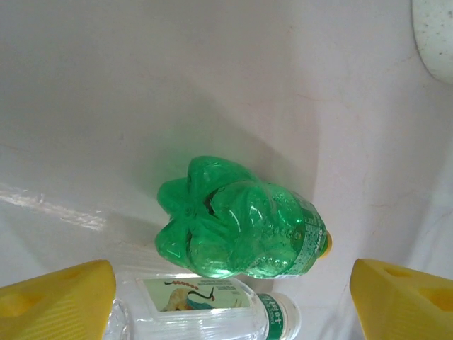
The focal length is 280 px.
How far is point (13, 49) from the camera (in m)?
0.119
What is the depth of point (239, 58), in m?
0.172
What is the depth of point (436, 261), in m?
0.451
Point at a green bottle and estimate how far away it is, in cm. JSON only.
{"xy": [236, 223], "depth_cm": 13.2}
